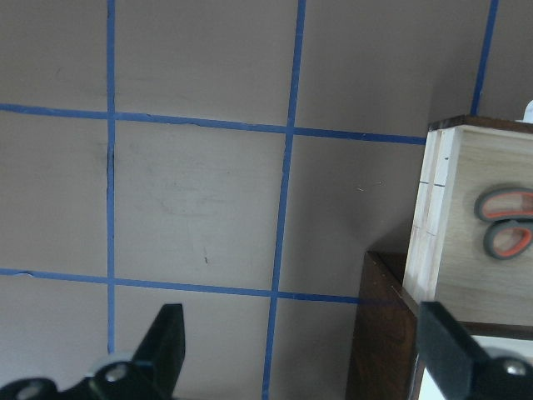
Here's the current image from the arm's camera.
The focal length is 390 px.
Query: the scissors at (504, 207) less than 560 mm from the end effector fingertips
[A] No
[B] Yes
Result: B
